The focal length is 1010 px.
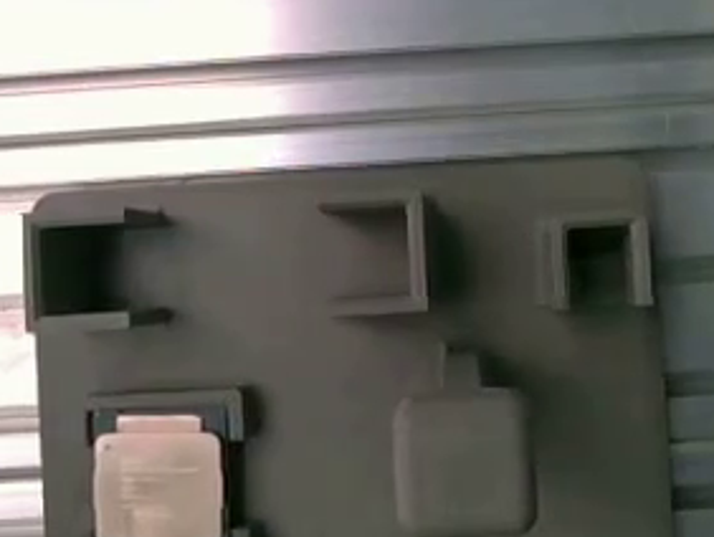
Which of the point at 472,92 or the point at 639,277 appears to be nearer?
the point at 639,277

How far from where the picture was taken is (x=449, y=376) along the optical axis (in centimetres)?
29.9

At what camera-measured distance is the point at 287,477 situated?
1.170 feet

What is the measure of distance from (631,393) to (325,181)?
13.0 cm

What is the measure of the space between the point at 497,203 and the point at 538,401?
0.07 meters

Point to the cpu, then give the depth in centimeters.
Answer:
(160, 497), 34.6 centimeters

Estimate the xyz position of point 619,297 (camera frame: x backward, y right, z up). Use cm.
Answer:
(-33.4, 8.9, -1.0)

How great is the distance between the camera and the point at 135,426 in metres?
0.35

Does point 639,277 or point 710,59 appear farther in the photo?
point 710,59

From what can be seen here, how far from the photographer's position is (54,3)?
14.56 inches

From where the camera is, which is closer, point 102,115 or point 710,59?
point 710,59

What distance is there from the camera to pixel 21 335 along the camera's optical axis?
374 millimetres

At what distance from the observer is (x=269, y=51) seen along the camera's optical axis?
36.1 centimetres

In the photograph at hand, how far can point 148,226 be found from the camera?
360 mm

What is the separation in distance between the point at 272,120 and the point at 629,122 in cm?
12.7

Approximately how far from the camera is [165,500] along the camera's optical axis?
34.6cm

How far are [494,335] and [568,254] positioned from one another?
4.0cm

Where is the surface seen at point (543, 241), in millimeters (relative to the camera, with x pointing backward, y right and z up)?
(-339, 64, 9)
